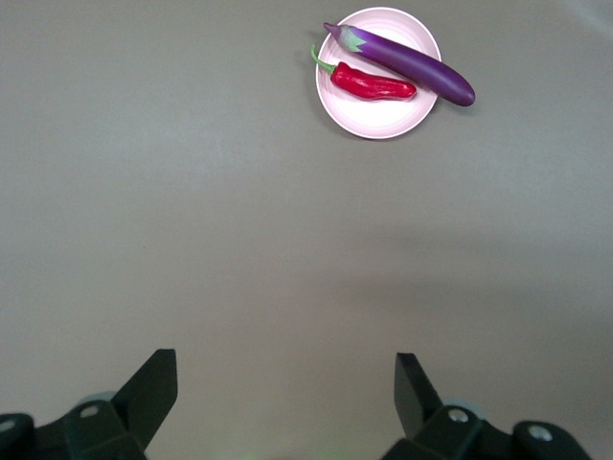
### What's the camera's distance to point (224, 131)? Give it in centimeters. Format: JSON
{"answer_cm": 61.9}

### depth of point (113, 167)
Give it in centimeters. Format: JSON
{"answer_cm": 62.7}

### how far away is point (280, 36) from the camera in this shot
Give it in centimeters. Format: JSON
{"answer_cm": 59.9}

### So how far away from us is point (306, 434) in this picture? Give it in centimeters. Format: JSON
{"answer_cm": 69.5}

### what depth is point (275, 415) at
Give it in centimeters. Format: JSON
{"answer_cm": 69.0}

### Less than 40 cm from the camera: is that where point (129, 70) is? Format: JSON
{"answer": false}

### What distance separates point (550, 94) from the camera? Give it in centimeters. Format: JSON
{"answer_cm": 60.9}

